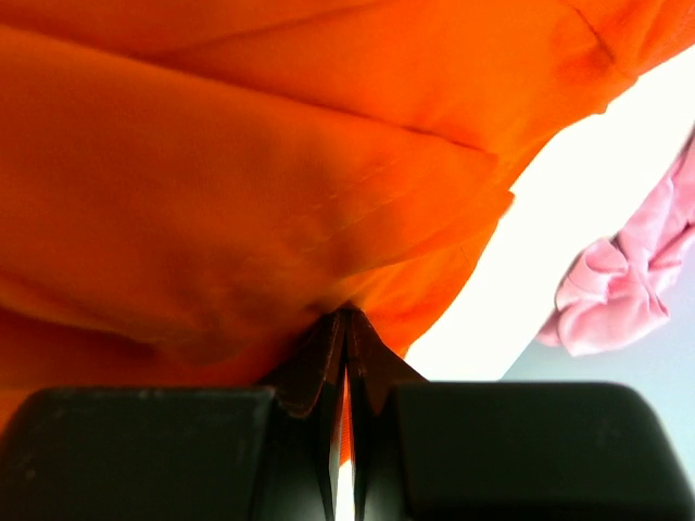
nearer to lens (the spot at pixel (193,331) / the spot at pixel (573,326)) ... the spot at pixel (193,331)
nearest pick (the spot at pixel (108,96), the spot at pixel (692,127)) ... the spot at pixel (108,96)
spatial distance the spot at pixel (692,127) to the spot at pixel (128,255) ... 0.39 m
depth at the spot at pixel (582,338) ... 0.36 m
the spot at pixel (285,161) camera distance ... 0.12 m
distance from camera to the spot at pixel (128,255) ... 0.11 m
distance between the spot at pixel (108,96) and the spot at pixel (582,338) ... 0.39 m
